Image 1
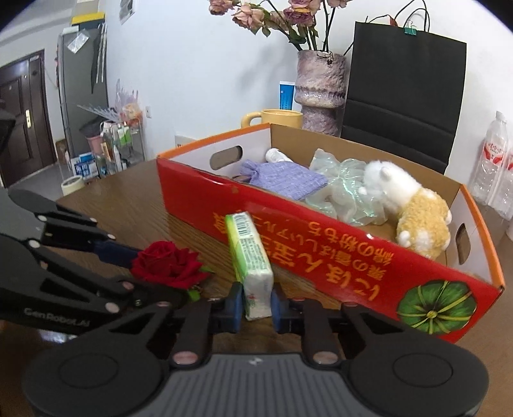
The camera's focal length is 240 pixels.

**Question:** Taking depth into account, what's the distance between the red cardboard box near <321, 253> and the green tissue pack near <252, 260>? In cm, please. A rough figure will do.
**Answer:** 6

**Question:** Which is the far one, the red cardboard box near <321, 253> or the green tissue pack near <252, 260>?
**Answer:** red cardboard box

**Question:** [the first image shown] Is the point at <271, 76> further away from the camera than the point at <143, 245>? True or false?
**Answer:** True

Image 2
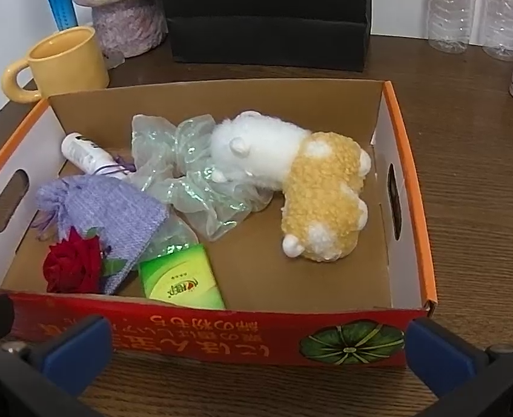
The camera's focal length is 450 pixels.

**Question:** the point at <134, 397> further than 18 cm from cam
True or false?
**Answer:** True

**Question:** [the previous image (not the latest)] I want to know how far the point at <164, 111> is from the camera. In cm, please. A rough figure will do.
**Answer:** 122

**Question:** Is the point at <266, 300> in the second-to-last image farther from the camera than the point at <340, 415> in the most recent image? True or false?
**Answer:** False

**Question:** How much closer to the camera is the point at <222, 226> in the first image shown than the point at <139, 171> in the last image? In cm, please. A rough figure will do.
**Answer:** 15

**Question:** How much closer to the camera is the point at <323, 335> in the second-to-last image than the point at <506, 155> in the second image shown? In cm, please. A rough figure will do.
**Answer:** 33

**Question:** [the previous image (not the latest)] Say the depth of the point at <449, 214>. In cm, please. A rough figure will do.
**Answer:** 20

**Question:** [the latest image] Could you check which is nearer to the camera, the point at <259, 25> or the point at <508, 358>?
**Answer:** point at <508, 358>

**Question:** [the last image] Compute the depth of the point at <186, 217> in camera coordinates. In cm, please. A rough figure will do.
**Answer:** 34

